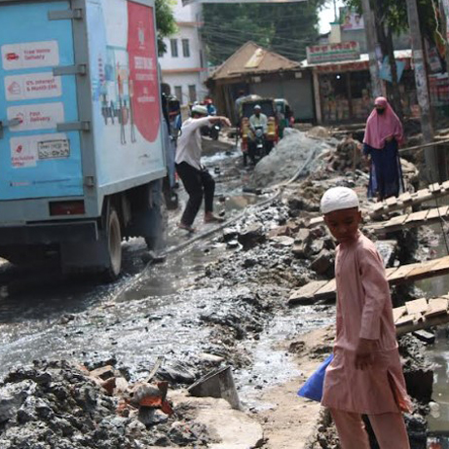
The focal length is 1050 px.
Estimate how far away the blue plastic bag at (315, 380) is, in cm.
509.8
